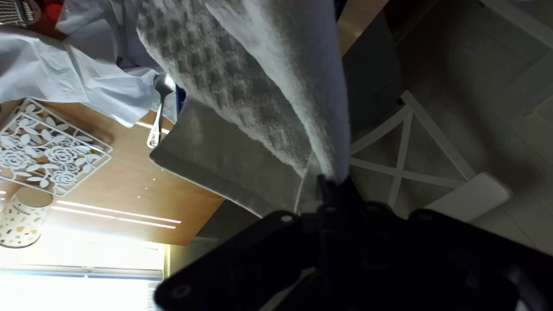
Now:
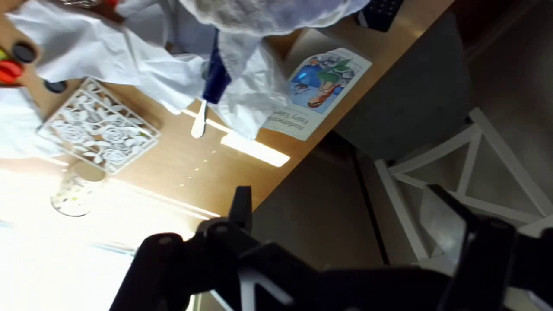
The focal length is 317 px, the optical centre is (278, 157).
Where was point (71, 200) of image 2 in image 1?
[16, 230]
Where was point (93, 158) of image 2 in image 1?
[39, 182]
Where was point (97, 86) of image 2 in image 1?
[38, 106]
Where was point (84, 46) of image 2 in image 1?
[22, 66]
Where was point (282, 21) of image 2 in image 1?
moved
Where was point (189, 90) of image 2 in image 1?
[142, 103]
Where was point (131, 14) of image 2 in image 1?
[74, 31]
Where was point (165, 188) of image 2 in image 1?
[122, 202]
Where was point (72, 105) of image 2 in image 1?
[11, 130]
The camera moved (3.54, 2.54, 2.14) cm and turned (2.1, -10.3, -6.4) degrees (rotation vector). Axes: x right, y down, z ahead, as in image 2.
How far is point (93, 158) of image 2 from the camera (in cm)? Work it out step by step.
Match in image 1: (39, 182)
Lens distortion: small
With the camera's turn undone = (39, 182) rotated by (-2.1, 10.3, 6.4) degrees = (116, 169)
Shift in x = 116 - 93 = 23 px
Pixels from centre = 116 - 278 = -162 px
Depth = (focal length · move right - pixels from centre · move ahead) / shift = (317 · 3.54 - (-162) · 2.14) / 23 = (1122.18 - (-346.68)) / 23 = 1468.86 / 23 = 63.9 cm
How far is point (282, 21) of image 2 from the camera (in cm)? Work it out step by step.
Match in image 1: it moved, so can't triangulate
Depth ≈ 27.6 cm
